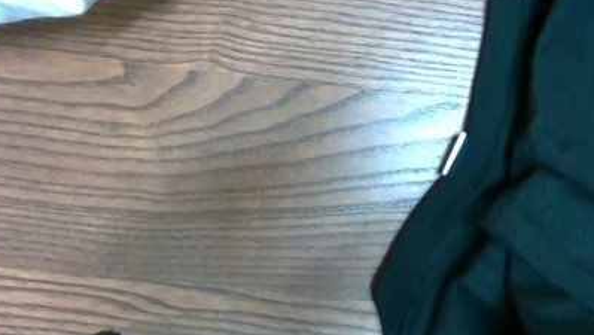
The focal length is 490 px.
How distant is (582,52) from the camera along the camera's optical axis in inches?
9.68

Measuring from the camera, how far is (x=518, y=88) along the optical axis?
10.17 inches

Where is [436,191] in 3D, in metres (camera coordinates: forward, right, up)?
(0.266, 0.080, -0.013)

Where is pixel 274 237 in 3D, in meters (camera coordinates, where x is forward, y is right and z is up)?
(0.278, -0.012, -0.040)

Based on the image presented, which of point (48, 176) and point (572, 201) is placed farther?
point (48, 176)

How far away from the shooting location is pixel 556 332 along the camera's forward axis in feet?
0.82

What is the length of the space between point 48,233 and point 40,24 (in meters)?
0.12

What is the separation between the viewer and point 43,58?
0.953 ft

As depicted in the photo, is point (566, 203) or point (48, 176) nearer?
point (566, 203)

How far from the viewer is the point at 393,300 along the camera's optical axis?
0.27 m

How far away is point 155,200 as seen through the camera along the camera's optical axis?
0.934 feet

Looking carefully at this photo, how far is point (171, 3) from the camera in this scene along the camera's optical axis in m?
0.28

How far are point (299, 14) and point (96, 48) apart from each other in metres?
0.12

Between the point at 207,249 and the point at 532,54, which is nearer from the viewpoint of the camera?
the point at 532,54

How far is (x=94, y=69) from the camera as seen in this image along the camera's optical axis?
0.943 ft

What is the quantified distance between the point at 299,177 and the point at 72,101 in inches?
5.25

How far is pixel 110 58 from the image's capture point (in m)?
0.29

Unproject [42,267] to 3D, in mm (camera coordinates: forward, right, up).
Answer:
(292, -143, -57)

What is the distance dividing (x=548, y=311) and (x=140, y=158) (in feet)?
0.81

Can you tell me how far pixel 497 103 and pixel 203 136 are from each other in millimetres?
166

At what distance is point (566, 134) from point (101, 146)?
0.846 feet
